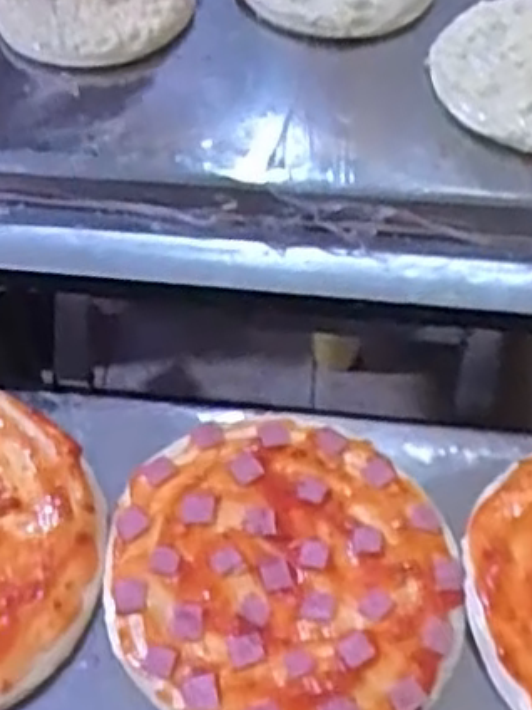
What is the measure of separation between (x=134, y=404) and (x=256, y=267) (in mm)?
125

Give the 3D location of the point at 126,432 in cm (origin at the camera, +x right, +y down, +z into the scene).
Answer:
(-9.4, 5.2, 68.5)

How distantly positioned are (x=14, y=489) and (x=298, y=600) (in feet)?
0.583

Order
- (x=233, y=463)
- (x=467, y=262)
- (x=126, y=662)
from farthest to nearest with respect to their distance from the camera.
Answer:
(x=467, y=262), (x=233, y=463), (x=126, y=662)

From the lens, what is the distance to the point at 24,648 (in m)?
0.562

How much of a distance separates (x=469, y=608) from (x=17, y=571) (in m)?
0.254

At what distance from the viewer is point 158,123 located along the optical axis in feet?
2.375

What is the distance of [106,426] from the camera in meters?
0.683

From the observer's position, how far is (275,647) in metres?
0.564

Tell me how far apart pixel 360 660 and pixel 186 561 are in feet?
0.355

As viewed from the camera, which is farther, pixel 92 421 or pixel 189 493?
pixel 92 421

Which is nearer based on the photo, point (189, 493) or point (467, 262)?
point (189, 493)

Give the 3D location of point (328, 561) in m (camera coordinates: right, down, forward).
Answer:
(0.034, 0.116, 0.594)

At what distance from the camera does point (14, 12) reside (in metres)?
0.733

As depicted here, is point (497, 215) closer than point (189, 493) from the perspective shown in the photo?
No

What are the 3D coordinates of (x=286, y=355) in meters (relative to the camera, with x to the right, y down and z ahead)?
(0.028, 0.000, 1.478)

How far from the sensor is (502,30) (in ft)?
2.420

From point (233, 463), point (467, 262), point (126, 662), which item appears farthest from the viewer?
point (467, 262)

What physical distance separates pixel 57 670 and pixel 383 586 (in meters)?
0.186

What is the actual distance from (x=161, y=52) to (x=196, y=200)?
130 mm

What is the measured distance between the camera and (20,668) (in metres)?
0.557

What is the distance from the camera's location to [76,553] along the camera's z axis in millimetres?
592

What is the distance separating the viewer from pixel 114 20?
28.54 inches
